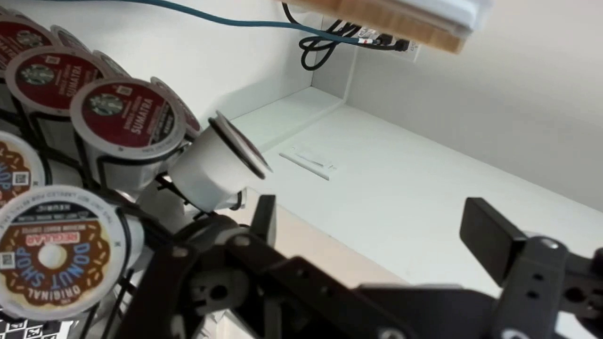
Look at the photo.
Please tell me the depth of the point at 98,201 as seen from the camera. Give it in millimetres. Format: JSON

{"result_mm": 134}

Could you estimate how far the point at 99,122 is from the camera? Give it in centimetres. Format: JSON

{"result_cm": 15.9}

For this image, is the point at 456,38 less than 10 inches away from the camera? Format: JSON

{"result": true}

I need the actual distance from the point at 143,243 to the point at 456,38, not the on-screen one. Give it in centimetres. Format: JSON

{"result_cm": 17.4}

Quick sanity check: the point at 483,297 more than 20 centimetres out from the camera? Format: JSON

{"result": false}

